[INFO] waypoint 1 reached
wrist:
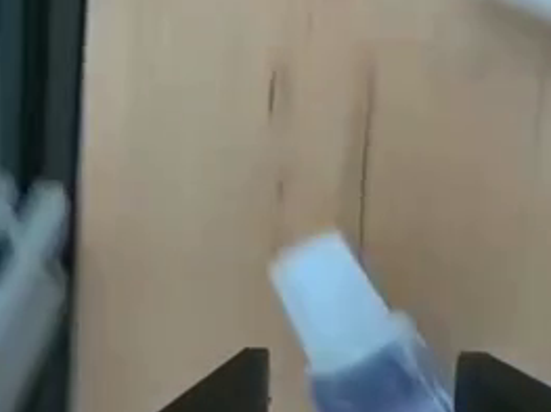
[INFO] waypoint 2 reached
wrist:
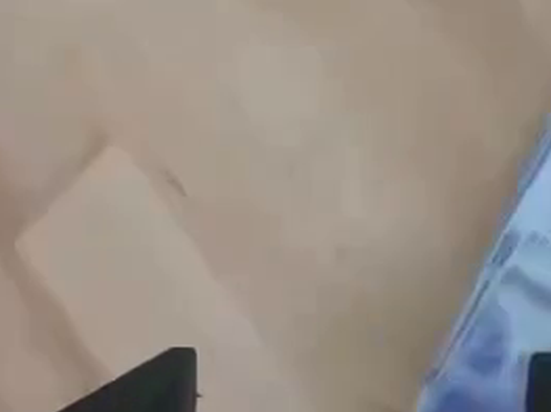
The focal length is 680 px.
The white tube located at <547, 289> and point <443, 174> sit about 1.4 inches from each other.
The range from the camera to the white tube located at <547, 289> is 5.1 inches.
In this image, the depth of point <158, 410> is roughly 3.3 inches.
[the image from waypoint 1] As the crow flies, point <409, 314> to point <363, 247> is 0.6 inches.
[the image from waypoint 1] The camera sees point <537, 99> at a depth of 4.7 inches.
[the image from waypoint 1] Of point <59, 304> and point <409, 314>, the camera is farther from point <59, 304>.
